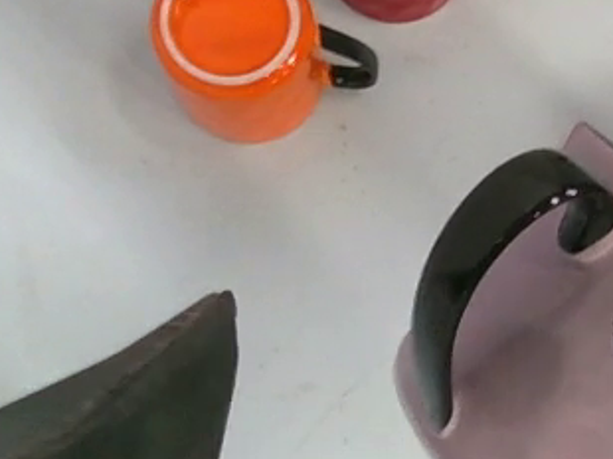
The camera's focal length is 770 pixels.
I want to know how far the spot at pixel (485, 458) is from the camera.
A) 272 millimetres
B) 168 millimetres

B) 168 millimetres

Please compute the straight-line distance between the spot at pixel (315, 151) and the spot at pixel (281, 151). [millimeters]

20 millimetres.

How far is the spot at pixel (509, 458) from where the picture was taken?
A) 452 millimetres
B) 746 millimetres
C) 166 millimetres
D) 274 millimetres

C) 166 millimetres

Is the spot at pixel (513, 400) nearer the camera than the spot at pixel (50, 103) is?
A) Yes
B) No

A) Yes

distance from camera to the spot at pixel (281, 151)?
A) 469 millimetres
B) 808 millimetres
C) 272 millimetres

A) 469 millimetres

Looking at this photo, what's the depth of the spot at pixel (505, 44)?
A) 847 millimetres
B) 470 millimetres

B) 470 millimetres

